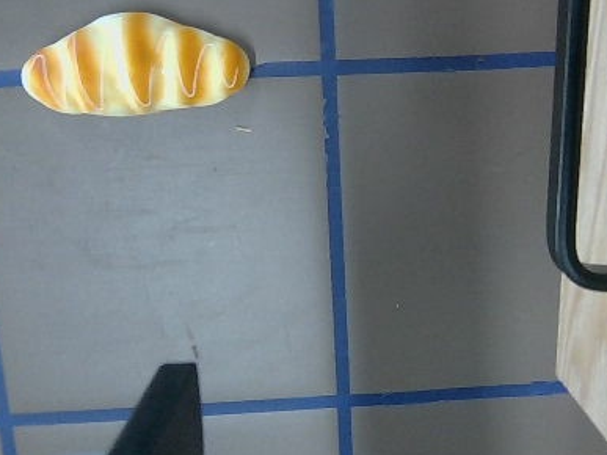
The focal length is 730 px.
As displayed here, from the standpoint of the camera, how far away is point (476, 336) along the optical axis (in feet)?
1.667

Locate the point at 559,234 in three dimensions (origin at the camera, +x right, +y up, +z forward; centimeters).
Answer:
(9.2, -0.3, 25.9)

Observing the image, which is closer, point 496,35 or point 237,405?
point 496,35

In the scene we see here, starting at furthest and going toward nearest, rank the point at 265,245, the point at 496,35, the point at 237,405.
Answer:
the point at 237,405 → the point at 265,245 → the point at 496,35

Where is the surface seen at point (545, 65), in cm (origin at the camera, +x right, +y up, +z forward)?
(15.6, 10.5, 45.8)

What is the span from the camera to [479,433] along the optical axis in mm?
528

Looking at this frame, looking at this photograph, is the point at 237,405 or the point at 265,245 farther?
the point at 237,405

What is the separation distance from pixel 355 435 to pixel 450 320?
10.8cm

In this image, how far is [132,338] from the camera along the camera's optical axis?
512 millimetres

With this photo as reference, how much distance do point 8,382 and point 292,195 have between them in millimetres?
233

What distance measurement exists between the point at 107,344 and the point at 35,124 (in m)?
0.153

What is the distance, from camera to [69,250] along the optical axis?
49.7cm

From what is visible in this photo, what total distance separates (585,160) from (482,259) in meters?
0.183

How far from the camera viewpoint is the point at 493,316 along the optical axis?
19.84 inches

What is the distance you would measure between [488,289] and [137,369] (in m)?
0.247

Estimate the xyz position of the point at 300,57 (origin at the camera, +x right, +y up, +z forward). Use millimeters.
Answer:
(-2, 107, 460)

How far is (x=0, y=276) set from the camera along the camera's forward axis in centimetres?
50.2

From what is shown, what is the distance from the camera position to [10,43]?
0.462 meters

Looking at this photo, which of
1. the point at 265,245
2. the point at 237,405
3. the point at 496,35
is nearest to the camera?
the point at 496,35

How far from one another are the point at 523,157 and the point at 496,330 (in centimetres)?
12.3

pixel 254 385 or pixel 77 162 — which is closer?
pixel 77 162

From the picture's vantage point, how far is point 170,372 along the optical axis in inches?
5.50

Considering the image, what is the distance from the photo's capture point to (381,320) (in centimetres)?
50.6
